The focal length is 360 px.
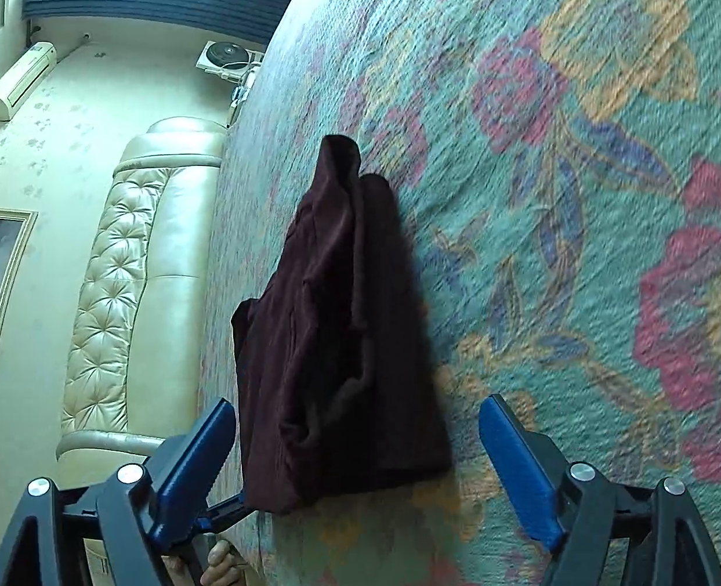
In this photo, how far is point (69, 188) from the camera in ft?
4.457

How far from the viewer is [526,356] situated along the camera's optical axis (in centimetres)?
10.9

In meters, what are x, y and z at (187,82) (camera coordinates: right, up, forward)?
(-1.167, 1.445, 1.904)

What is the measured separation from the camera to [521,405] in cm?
10.7

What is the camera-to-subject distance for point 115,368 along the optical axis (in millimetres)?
1016

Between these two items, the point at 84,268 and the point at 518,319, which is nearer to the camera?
the point at 518,319

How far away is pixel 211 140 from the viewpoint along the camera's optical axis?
1.525 m

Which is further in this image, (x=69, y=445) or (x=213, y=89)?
(x=213, y=89)

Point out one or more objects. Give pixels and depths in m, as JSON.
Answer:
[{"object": "cream tufted headboard", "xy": [126, 290], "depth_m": 1.147}]

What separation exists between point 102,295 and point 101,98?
156.0cm

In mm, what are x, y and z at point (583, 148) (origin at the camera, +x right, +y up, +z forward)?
(72, 47, 92)

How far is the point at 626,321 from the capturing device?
0.077 meters

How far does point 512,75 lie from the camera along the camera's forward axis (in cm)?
11.9

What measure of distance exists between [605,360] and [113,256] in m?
1.544

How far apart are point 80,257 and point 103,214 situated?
25.0 cm

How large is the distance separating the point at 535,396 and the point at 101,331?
1.391 meters

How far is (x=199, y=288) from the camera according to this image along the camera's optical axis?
121.7cm

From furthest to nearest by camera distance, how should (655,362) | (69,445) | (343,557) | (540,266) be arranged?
(69,445), (343,557), (540,266), (655,362)
